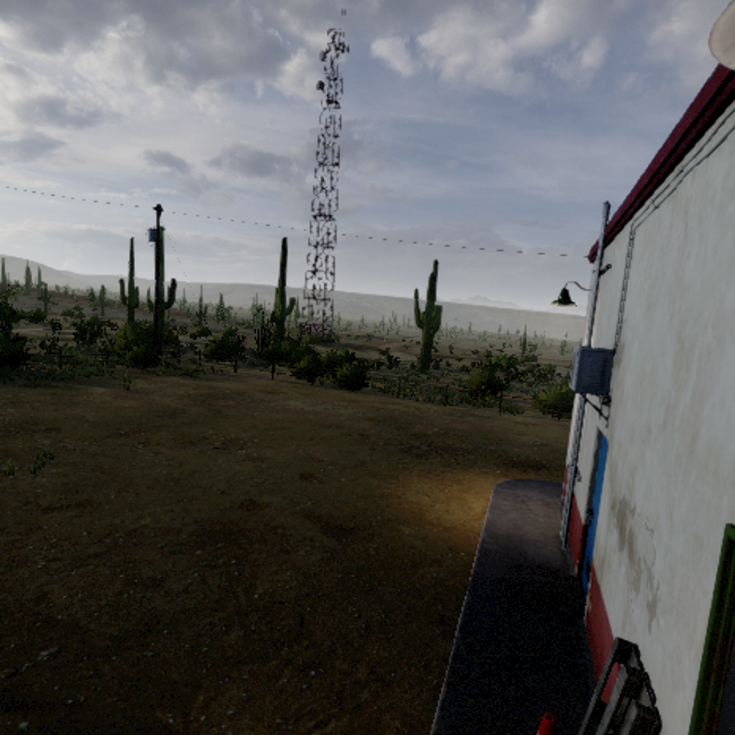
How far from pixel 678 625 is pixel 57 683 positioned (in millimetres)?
4860

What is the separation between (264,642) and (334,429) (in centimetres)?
1042

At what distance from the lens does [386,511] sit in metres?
9.02

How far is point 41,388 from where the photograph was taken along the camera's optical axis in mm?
18284

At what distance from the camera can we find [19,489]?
8.55 meters

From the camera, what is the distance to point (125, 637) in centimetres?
493

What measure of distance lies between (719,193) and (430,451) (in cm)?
1119

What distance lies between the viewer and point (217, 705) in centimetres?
417

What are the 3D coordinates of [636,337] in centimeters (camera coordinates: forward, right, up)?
(504, 264, 28)

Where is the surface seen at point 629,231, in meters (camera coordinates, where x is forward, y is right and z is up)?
(6.07, 3.08, 1.58)

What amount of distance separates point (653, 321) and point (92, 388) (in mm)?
19867

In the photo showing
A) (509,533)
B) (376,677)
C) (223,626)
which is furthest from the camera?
(509,533)

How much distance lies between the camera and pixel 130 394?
61.7ft

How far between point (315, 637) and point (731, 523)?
13.9 feet

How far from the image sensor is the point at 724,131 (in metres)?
3.20

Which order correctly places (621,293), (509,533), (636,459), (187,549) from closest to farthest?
1. (636,459)
2. (621,293)
3. (187,549)
4. (509,533)

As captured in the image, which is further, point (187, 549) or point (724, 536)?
point (187, 549)

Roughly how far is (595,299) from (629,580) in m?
5.06

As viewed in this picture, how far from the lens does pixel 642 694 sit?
3.15m

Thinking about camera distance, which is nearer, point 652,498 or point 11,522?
point 652,498

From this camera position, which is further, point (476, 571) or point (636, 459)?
point (476, 571)

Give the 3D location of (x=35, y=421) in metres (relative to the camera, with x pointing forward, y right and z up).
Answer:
(13.38, -8.93, -1.47)

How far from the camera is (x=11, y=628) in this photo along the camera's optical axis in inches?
193
